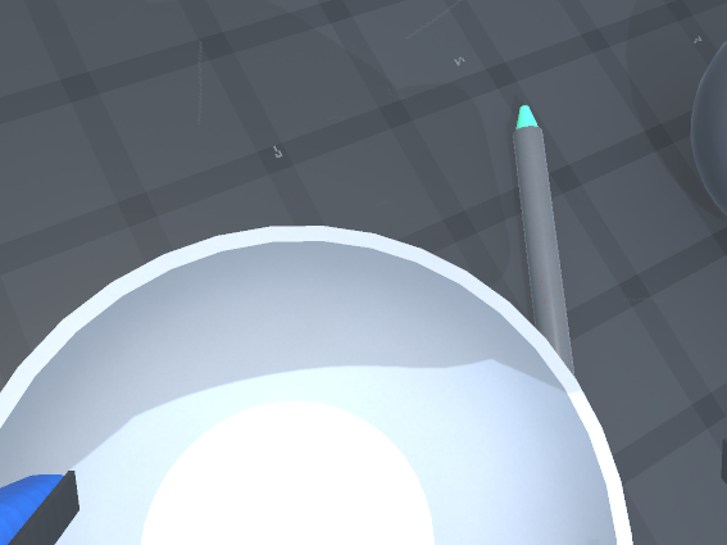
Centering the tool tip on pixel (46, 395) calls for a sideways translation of 6 cm to the left.
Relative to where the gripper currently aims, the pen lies 4 cm to the right and 1 cm up.
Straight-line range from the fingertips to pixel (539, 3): 17 cm.
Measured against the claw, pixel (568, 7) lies right.
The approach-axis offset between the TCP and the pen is 9 cm.
